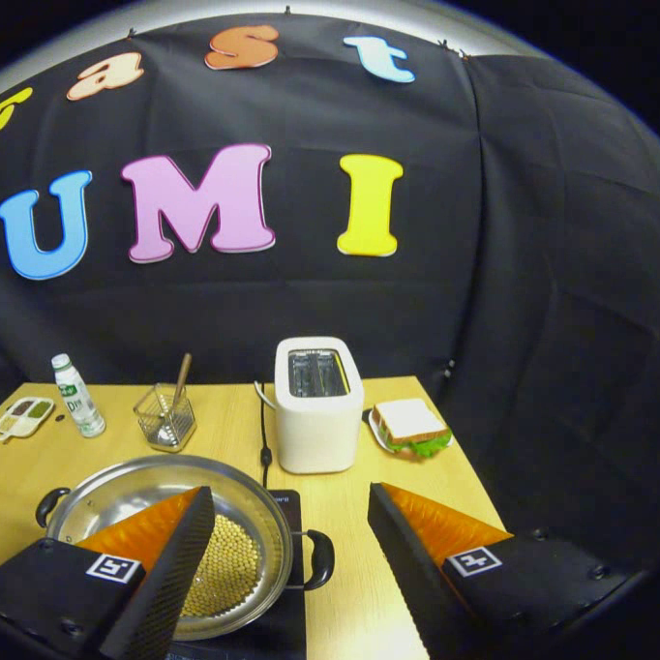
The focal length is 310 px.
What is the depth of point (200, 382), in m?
0.894
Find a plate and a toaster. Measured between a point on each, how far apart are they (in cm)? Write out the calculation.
Plate: at (378, 437), depth ~ 54.7 cm
Toaster: at (316, 402), depth ~ 42.3 cm
Offset in the image plane ~ 16.6 cm
Depth offset = 54.7 - 42.3 = 12.4 cm
Total distance = sqrt(offset in the image plane**2 + depth offset**2) = sqrt(16.6**2 + 12.4**2) = 20.7 cm
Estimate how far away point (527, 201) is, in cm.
56.5
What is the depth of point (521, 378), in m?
0.729
